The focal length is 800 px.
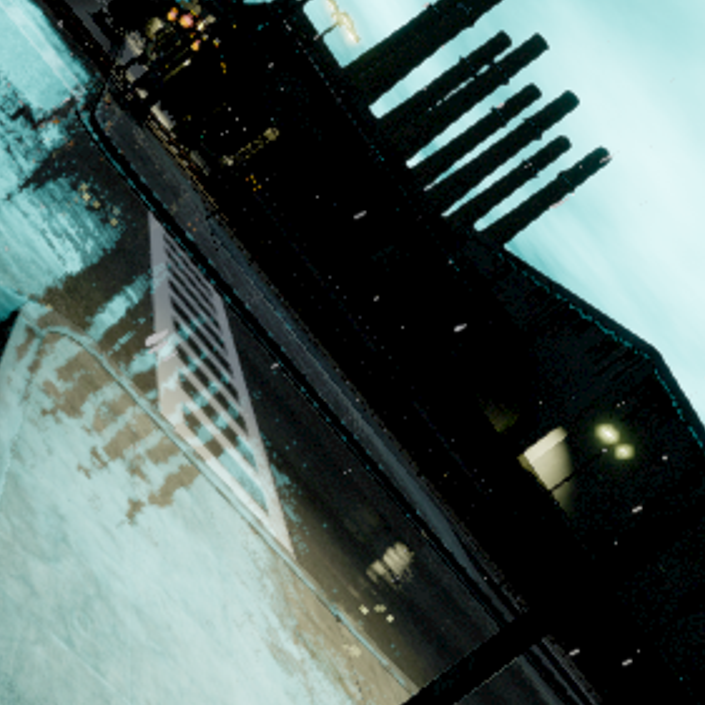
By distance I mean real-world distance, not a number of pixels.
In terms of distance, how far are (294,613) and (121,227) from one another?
8.49 m

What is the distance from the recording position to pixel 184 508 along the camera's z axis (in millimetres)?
7707

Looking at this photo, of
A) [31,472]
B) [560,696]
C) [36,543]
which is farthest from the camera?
[560,696]

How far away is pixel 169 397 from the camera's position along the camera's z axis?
10491 mm

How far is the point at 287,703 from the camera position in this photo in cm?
711

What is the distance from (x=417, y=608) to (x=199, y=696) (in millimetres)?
11604

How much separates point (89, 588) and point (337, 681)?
4.07 m

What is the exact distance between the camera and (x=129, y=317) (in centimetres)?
1114

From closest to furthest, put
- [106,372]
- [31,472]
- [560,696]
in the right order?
[31,472] → [106,372] → [560,696]

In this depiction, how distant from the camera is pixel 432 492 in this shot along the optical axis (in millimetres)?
37392

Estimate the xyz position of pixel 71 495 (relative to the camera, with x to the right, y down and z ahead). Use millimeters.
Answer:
(-2017, 968, 5804)

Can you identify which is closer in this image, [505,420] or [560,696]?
[560,696]

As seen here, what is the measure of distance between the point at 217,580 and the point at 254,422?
693cm

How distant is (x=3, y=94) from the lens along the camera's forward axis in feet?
41.8

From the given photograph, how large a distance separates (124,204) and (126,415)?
9.53 m

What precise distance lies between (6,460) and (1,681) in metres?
1.56

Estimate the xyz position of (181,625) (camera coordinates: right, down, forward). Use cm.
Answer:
(-128, 193, 618)

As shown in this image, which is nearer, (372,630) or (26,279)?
(26,279)

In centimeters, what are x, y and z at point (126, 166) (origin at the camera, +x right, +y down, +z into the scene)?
(-544, -449, 1836)

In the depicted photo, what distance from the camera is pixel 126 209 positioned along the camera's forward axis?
52.8ft

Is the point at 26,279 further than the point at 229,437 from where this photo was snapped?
No

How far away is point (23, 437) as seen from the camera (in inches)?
223

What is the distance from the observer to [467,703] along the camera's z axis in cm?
1535
